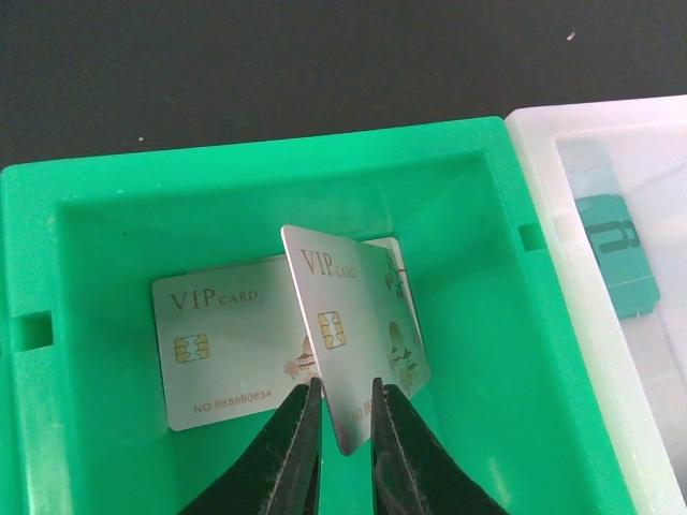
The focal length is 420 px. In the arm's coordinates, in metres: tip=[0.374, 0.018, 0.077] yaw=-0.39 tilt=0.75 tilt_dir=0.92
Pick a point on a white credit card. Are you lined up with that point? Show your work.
White credit card: pixel (234, 346)
Spot straight below the gripper: (345, 406)
Error right in the image: about -0.027 m
Error up in the image: about 0.017 m
Image right, in the arm's axes = (cos(yaw), sin(yaw)) = (cos(-0.39), sin(-0.39)) = (0.925, -0.380)
Image up, in the arm's axes = (-sin(yaw), cos(yaw)) = (0.380, 0.925)
Move = error right * image right + error up * image up = -0.027 * (0.925, -0.380) + 0.017 * (0.380, 0.925) = (-0.019, 0.026) m
Target = tip + move = (0.374, 0.018) + (-0.019, 0.026) = (0.355, 0.044) m
Distance to move = sqrt((-0.019)^2 + 0.026^2) = 0.032 m
Lined up (within 0.02 m)? 0.032 >= 0.02, so no
